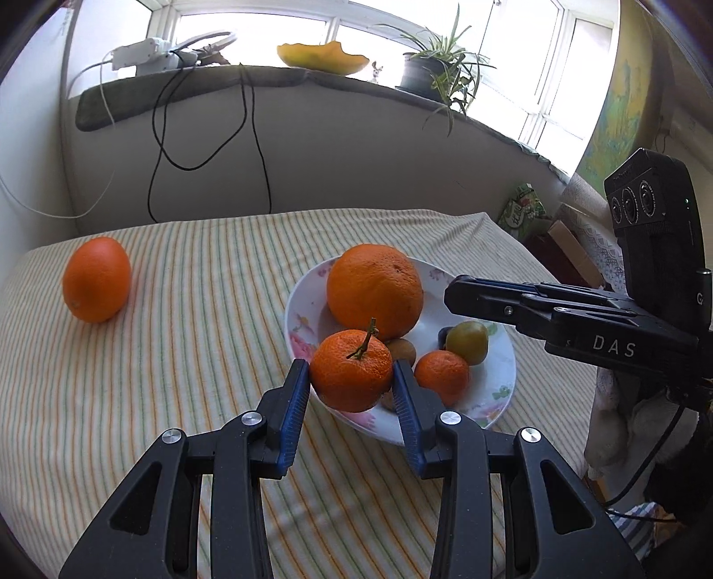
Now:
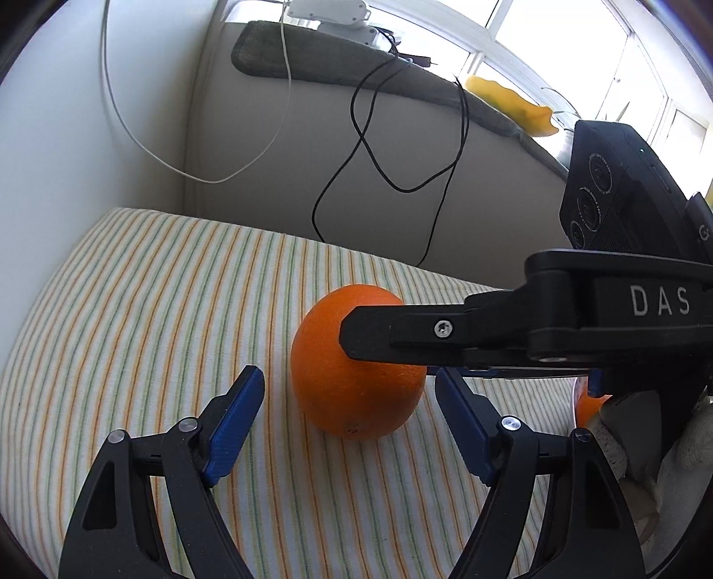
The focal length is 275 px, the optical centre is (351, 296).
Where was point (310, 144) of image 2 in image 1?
[140, 161]
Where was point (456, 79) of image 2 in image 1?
[237, 60]
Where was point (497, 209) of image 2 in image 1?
[320, 149]
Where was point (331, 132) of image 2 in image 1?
[150, 147]
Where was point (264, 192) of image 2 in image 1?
[123, 208]
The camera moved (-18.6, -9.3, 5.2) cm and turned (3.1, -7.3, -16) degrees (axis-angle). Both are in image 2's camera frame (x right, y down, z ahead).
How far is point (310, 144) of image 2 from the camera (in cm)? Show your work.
Same point in image 1: (140, 161)
Lens distortion: too large to triangulate
Depth by eye ≈ 31.9 cm
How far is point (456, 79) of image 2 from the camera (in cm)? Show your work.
Same point in image 1: (237, 60)
Lens distortion: too large to triangulate
Depth by eye ≈ 28.0 cm
